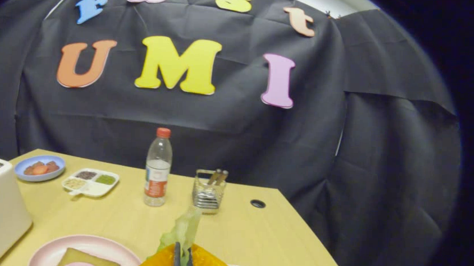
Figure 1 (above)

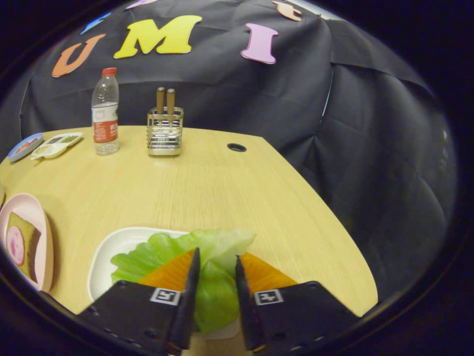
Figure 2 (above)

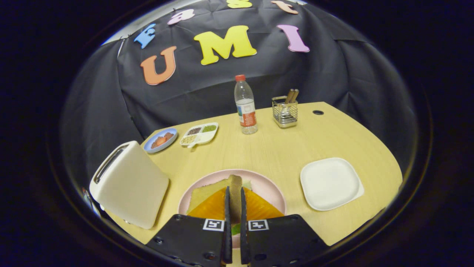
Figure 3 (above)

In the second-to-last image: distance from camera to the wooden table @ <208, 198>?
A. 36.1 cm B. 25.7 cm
B.
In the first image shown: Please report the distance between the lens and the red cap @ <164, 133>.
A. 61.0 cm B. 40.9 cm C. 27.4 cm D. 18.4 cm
B.
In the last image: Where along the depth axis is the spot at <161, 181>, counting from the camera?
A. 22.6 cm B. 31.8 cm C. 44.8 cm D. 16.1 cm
A.
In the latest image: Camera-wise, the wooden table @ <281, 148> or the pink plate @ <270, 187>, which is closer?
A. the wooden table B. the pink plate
B.
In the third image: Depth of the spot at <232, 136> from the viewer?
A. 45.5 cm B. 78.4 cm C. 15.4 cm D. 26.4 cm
A.
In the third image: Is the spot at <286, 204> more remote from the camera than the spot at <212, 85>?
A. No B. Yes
A.
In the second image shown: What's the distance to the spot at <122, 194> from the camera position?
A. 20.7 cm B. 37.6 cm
A.
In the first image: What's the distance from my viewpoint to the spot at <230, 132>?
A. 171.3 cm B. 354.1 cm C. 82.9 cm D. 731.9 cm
C.
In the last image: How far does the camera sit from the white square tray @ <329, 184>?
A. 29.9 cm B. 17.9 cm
B.
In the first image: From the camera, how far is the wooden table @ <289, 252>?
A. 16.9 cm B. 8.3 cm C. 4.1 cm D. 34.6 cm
D.
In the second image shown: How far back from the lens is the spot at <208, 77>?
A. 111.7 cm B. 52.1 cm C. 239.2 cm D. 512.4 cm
B.
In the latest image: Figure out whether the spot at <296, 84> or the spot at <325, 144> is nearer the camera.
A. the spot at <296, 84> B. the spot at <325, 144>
B.
